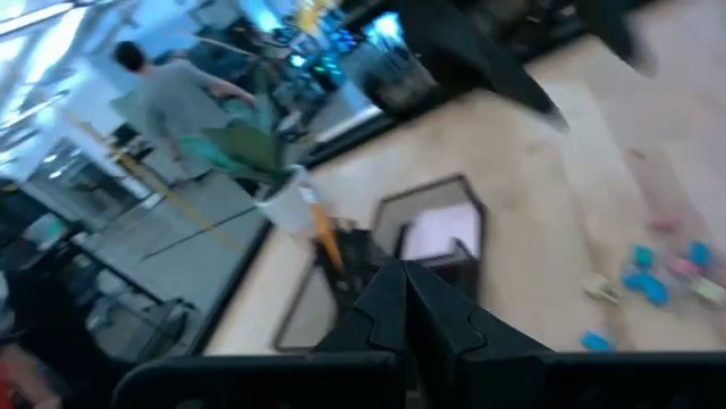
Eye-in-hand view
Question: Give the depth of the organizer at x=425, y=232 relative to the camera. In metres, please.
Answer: Roughly 0.37 m.

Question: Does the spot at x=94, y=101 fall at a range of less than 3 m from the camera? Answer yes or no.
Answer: No.

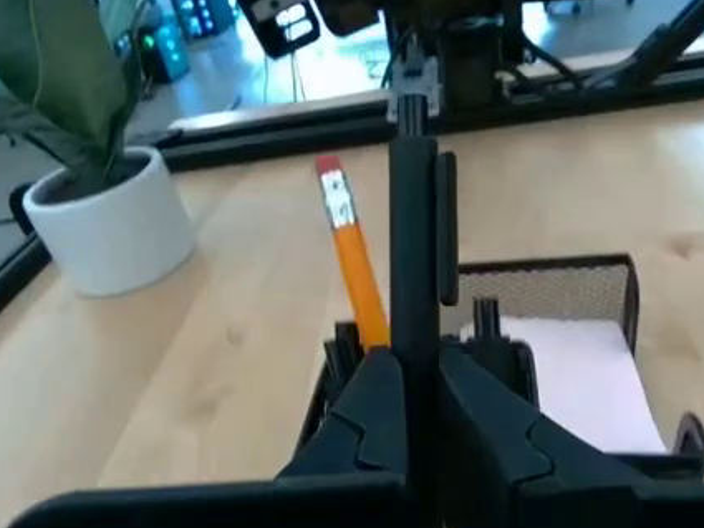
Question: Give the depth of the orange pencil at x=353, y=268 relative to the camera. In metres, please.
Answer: Roughly 0.13 m.

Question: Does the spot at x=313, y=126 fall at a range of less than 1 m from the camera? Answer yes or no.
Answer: Yes.

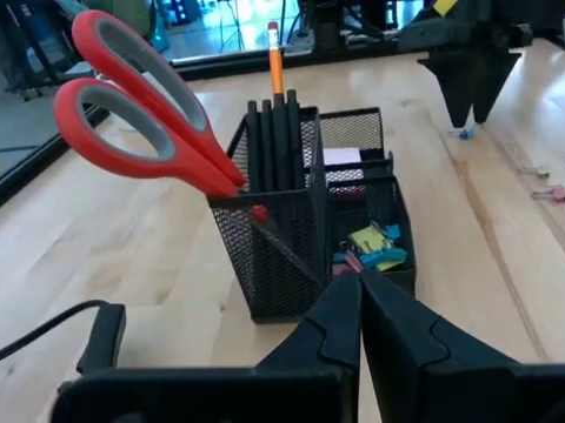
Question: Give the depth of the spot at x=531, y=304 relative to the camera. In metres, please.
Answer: Roughly 0.22 m.

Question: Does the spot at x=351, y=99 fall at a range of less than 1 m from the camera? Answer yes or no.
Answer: Yes.

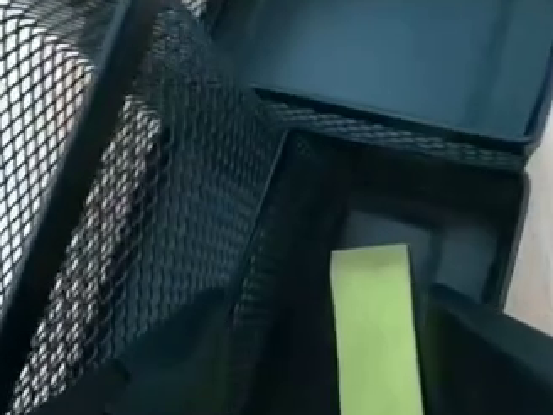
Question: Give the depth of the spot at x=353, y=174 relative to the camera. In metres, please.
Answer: Roughly 0.15 m.

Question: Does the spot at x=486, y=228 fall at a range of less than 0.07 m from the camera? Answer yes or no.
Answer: No.

